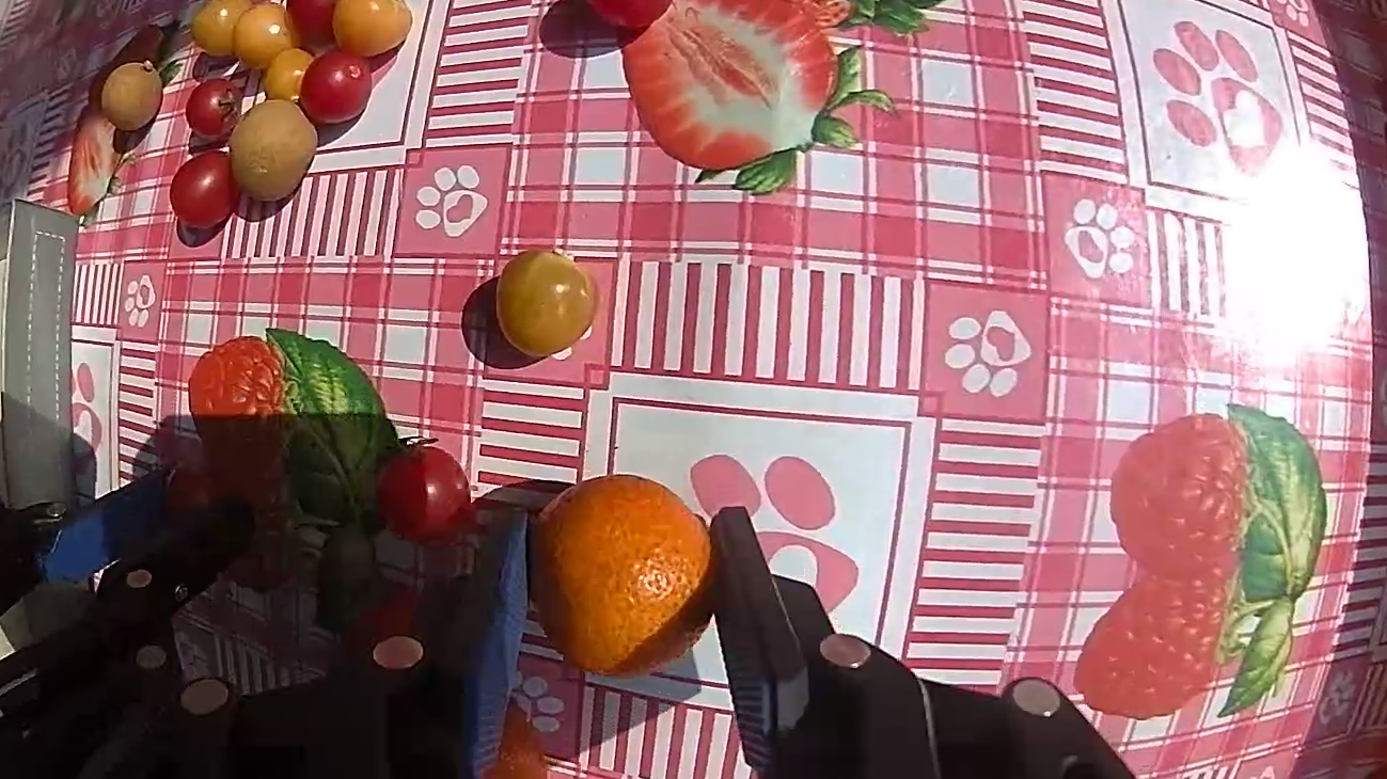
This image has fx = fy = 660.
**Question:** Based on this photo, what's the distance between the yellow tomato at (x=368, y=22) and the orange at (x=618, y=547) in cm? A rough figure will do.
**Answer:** About 14 cm.

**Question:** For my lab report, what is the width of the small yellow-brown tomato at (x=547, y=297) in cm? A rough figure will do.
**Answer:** Around 2 cm, I'd say.

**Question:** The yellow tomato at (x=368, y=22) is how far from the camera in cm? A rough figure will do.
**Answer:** I'd estimate 15 cm.

